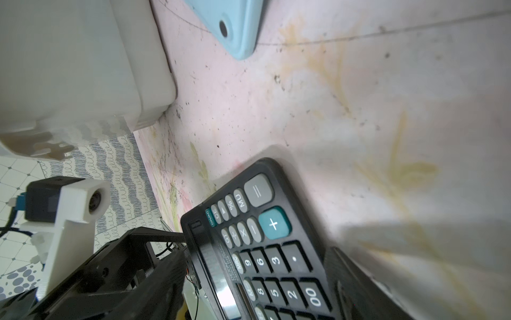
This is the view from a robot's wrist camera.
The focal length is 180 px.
> How far is the calculator from the end effector fingertips?
About 4 centimeters straight-line.
